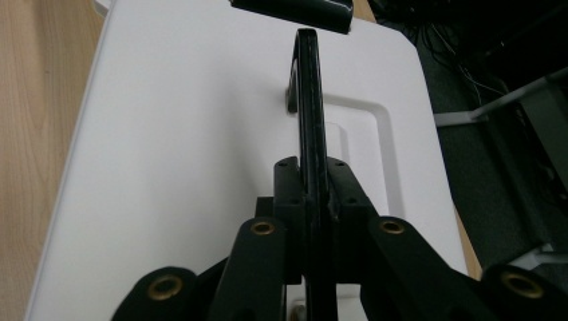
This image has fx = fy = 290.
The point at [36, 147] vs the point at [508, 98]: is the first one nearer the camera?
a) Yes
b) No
a
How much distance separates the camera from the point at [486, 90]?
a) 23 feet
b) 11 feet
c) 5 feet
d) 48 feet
c
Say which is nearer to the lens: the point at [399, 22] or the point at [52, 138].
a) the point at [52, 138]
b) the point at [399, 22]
a
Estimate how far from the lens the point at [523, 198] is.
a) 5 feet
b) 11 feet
a
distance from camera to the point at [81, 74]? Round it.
1 foot
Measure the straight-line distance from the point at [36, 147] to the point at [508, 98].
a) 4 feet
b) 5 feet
b
